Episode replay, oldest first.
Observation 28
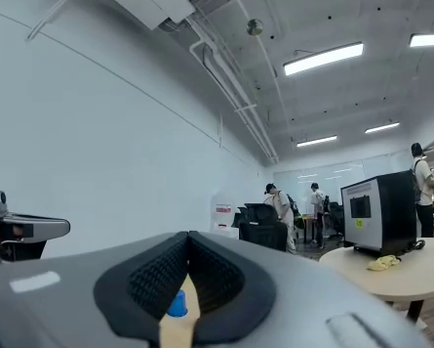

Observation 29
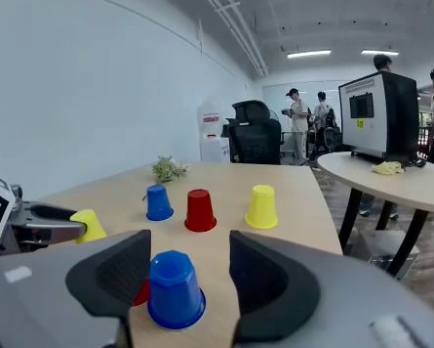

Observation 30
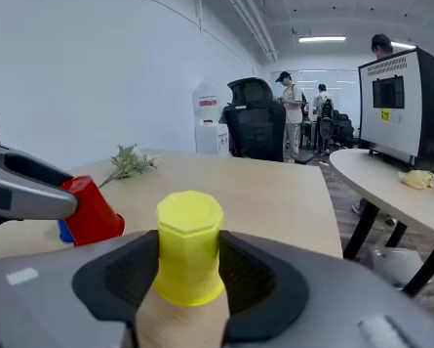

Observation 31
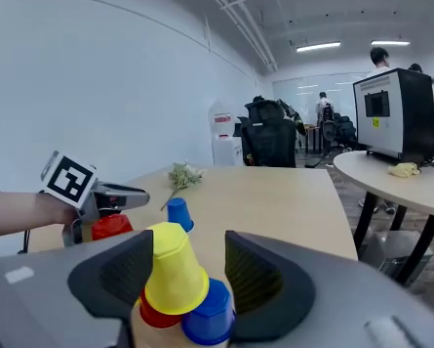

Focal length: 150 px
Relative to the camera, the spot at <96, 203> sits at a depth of 19 cm.
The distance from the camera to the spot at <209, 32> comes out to 172 cm.
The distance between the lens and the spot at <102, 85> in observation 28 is 79 cm.
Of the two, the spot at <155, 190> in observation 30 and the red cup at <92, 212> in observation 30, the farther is the spot at <155, 190> in observation 30.
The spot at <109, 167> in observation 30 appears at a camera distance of 56 cm.
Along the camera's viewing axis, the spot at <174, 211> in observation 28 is 140 cm out.
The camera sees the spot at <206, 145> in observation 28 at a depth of 212 cm.
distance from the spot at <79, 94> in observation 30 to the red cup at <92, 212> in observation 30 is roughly 94 cm
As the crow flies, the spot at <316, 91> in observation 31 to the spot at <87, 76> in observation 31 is 575 cm.
